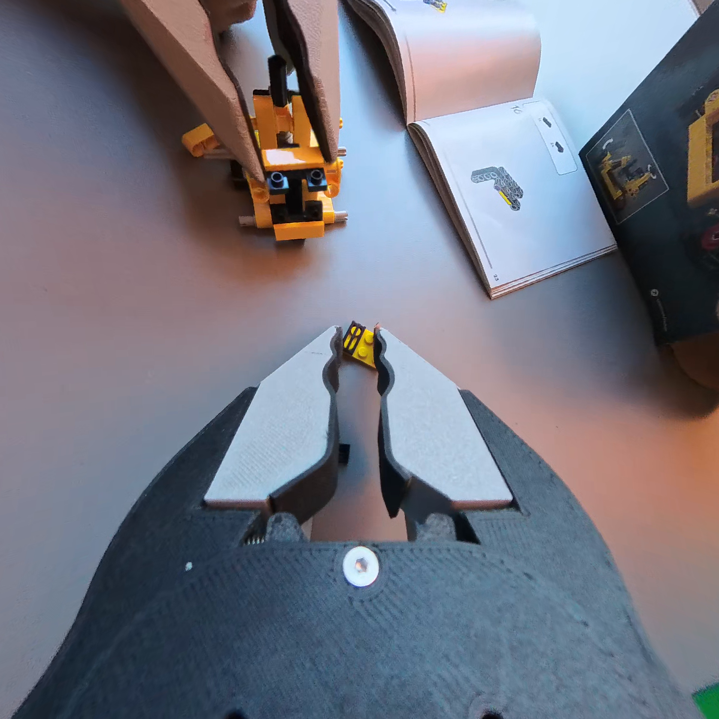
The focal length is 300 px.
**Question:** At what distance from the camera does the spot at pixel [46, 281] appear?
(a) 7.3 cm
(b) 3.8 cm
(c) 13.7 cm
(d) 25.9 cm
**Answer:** (c) 13.7 cm

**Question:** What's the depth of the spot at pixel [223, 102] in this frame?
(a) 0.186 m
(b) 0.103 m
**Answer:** (b) 0.103 m

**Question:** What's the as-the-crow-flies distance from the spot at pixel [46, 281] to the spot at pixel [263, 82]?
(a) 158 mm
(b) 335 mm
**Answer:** (a) 158 mm

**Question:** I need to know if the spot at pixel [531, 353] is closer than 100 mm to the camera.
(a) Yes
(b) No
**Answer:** (b) No

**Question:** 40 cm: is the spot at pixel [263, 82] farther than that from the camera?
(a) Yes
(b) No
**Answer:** (b) No

